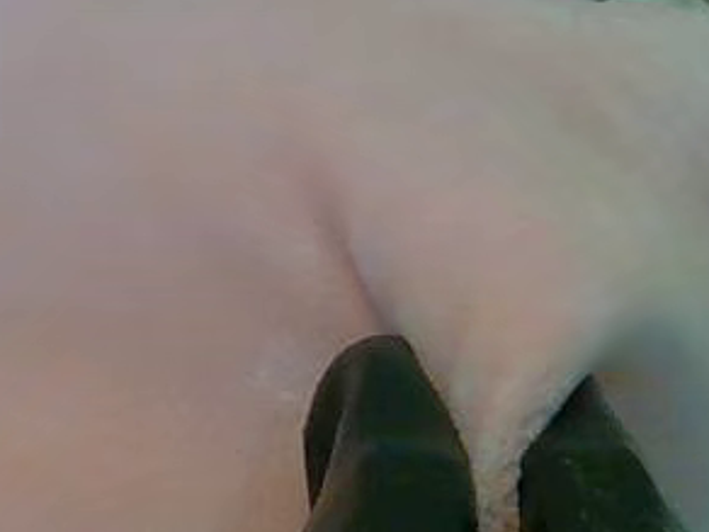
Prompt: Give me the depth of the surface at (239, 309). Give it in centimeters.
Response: 11.6 cm

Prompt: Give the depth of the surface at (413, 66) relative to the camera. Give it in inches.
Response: 5.4 in

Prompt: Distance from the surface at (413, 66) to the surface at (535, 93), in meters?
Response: 0.017 m

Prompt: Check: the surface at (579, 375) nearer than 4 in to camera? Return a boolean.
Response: true

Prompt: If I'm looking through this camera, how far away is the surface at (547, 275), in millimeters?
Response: 93 mm

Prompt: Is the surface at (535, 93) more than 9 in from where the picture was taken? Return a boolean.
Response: false

